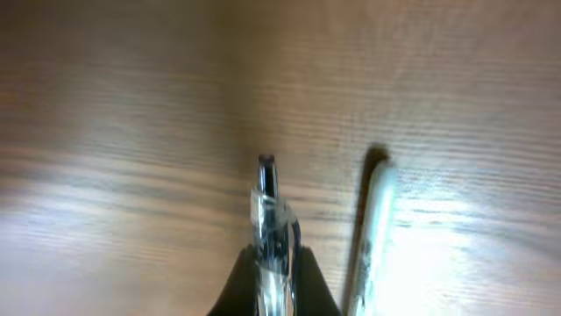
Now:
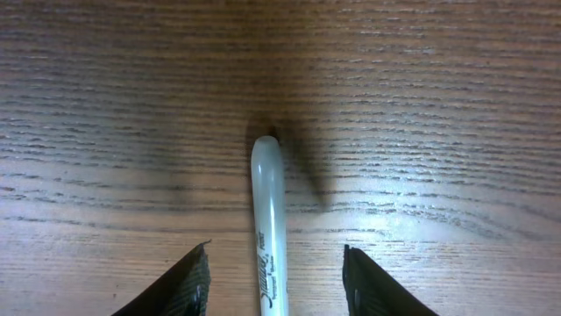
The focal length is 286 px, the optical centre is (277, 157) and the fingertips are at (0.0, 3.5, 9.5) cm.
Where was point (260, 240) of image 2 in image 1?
[367, 246]
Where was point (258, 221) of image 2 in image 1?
[370, 229]
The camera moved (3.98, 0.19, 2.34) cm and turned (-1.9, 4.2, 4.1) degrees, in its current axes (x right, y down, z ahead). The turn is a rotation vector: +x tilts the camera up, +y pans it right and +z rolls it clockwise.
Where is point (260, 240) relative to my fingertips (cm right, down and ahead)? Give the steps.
Same point in image 1: (367, 246)
Lens distortion: small
Without the rotation = (367, 246) rotated by (1.9, -4.2, -4.1) degrees = (349, 228)
Shift in x = 349 - 260 = 89 px
Pixels from centre = 349 - 277 = 72 px
Depth = (focal length × move right - pixels from centre × move ahead) / shift = (286 × 3.98 - 72 × 2.34) / 89 = (1138.28 - 168.48) / 89 = 969.8 / 89 = 10.9 cm
Right of the camera = (x - centre x) × depth / focal length = (260 - 277) × 10.9 / 286 = -0.6 cm
Down from the camera = (y - centre y) × depth / focal length = (240 - 157) × 10.9 / 286 = 3.2 cm
Offset = (right, down, depth) - fingertips = (-0.6, 3.2, 10.9) - (0.0, 3.5, 9.5) = (-0.6, -0.3, 1.4) cm
Between the fingers? maybe
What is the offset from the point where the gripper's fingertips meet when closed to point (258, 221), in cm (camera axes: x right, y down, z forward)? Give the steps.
Same point in image 1: (370, 229)
Lens distortion: small
Without the rotation = (370, 229) rotated by (1.9, -4.2, -4.1) degrees = (351, 212)
Shift in x = 351 - 258 = 93 px
Pixels from centre = 351 - 277 = 74 px
Depth = (focal length × move right - pixels from centre × move ahead) / shift = (286 × 3.98 - 74 × 2.34) / 93 = (1138.28 - 173.16) / 93 = 965.12 / 93 = 10.4 cm
Right of the camera = (x - centre x) × depth / focal length = (258 - 277) × 10.4 / 286 = -0.7 cm
Down from the camera = (y - centre y) × depth / focal length = (221 - 157) × 10.4 / 286 = 2.3 cm
Offset = (right, down, depth) - fingertips = (-0.7, 2.3, 10.4) - (0.0, 3.5, 9.5) = (-0.7, -1.2, 0.9) cm
Between the fingers? maybe
